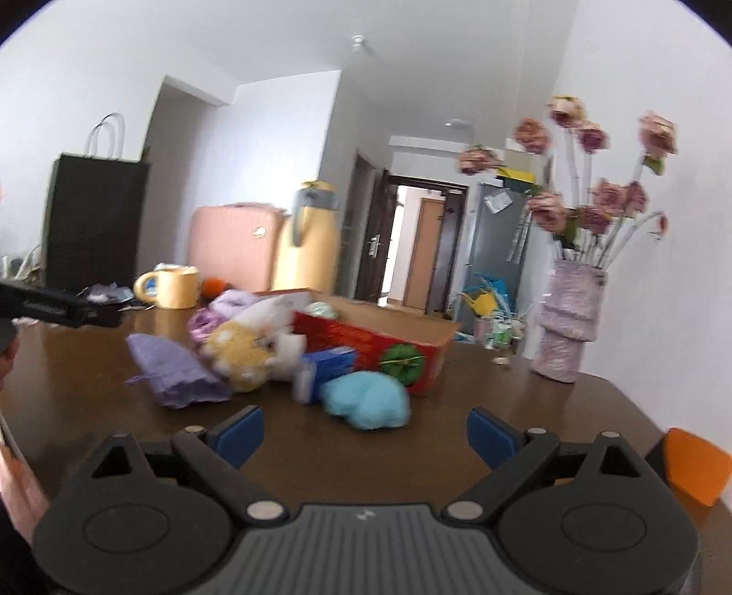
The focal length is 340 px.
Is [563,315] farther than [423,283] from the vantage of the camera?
No

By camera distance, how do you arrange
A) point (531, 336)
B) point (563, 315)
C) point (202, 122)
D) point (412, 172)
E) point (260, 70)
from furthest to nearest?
point (412, 172), point (202, 122), point (260, 70), point (531, 336), point (563, 315)

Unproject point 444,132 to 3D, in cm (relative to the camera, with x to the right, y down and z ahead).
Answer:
(102.9, -261.2, 392.1)

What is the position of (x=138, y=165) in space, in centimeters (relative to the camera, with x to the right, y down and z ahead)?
(-54.3, -38.8, 60.6)

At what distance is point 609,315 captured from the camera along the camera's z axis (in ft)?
2.60

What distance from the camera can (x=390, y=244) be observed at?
497.9cm

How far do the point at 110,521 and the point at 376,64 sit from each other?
348.4 cm

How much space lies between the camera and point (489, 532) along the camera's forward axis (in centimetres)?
5.3

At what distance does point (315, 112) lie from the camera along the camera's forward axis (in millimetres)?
2824

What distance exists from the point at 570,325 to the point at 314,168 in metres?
2.94

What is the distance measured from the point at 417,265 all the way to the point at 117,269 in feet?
15.71

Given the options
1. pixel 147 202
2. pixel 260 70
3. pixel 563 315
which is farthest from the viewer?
pixel 147 202

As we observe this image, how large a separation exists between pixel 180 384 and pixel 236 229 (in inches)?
24.63

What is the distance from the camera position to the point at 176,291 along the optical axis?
2.082 ft

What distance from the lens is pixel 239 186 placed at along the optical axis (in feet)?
10.48

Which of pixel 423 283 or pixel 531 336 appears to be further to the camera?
pixel 423 283

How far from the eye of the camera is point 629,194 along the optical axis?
0.44 meters

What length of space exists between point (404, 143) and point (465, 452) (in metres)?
4.99

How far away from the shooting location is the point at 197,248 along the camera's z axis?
84.5 cm

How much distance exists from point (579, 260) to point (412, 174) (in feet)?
15.47

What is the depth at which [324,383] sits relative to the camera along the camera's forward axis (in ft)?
1.19

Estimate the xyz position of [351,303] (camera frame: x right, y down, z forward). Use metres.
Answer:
(-0.033, -0.053, 0.697)

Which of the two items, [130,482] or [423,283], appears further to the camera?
[423,283]
